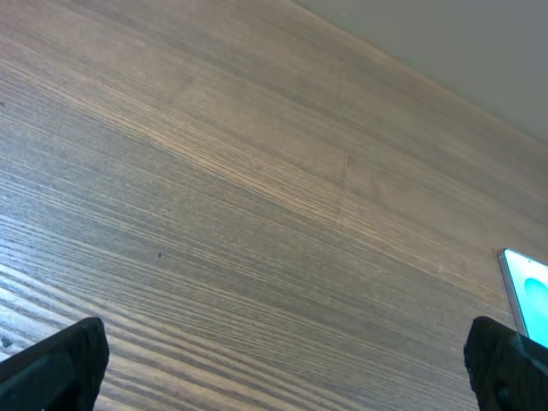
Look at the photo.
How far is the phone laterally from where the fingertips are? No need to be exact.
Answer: It comes to 23 centimeters right.
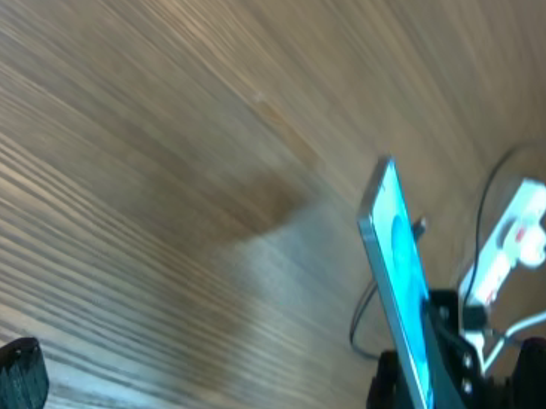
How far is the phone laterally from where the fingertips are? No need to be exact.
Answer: It comes to 6 centimeters right.
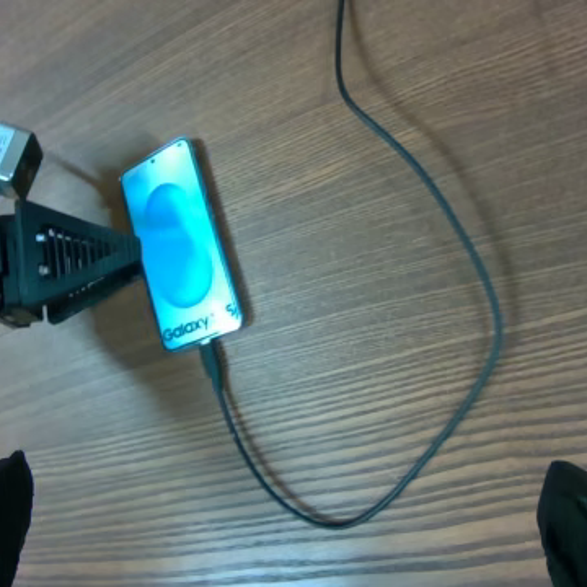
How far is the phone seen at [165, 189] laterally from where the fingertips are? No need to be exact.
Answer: It comes to 9 centimeters left.
